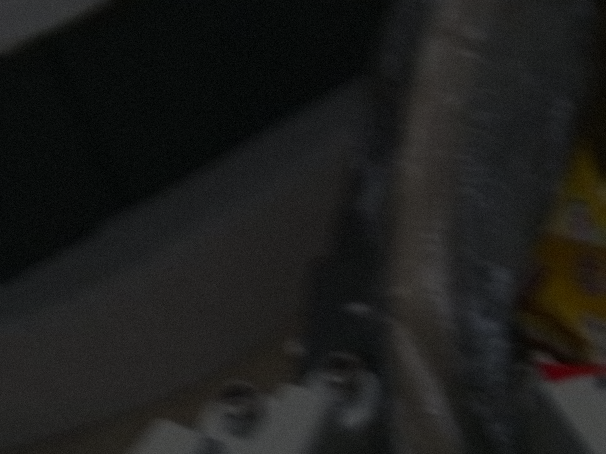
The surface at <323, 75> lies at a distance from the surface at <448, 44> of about 10.8 inches.
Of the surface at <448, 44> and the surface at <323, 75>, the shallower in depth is the surface at <448, 44>.
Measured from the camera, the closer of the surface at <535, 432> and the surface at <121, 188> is the surface at <535, 432>.
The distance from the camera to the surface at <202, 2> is 11.9 inches.
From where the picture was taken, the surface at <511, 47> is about 4.0 inches away.
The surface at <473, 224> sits 3.8 inches from the camera.
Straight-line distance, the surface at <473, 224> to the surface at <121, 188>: 11.4 inches.
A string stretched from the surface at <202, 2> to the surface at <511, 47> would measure 9.2 inches.
